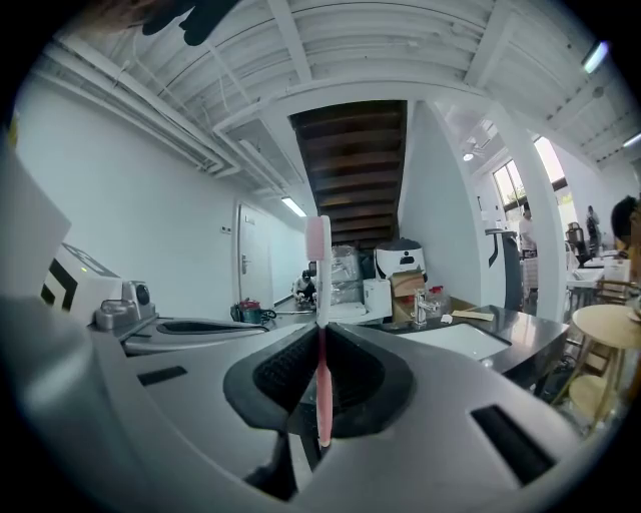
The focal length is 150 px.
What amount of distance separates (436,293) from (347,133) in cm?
201.7

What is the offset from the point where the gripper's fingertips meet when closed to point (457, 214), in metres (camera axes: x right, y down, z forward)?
(1.140, -0.382, 0.894)

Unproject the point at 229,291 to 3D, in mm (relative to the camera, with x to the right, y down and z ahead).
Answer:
(-1449, 582, 2135)

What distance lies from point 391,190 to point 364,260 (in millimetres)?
1193

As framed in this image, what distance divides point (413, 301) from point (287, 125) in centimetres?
223.1

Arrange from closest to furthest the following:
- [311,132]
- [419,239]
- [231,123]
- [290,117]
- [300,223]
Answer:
[231,123] < [290,117] < [311,132] < [419,239] < [300,223]

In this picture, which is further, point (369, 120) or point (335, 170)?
point (335, 170)

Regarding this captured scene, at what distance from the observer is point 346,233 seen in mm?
2862

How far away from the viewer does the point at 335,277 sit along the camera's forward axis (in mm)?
1813

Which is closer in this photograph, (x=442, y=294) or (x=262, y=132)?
(x=442, y=294)

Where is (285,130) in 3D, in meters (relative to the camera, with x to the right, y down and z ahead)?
(-0.412, -1.411, 1.427)

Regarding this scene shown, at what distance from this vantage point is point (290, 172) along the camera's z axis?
2.53 meters

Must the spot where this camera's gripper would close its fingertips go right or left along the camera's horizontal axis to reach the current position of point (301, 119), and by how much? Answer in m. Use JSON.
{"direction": "left", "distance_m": 0.223}

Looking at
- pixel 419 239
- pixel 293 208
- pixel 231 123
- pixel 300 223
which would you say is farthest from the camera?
pixel 300 223

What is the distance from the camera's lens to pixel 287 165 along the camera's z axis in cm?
232.6

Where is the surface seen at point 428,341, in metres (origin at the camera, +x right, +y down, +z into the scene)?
(0.440, 0.362, 0.501)

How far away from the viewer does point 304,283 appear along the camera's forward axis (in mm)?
3043

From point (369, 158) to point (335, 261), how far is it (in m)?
1.38

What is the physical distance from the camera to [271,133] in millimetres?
1433

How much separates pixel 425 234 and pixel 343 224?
4.579 ft

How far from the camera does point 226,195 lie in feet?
7.11

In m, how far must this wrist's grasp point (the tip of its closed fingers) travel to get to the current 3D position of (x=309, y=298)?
3.06

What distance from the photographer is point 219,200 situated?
202.7 cm

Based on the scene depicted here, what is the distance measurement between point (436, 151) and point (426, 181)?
1.212ft

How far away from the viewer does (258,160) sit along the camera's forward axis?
1843 millimetres

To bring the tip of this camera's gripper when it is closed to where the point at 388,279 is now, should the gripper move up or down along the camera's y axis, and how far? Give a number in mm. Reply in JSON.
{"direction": "down", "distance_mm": 195}

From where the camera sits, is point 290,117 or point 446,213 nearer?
point 446,213
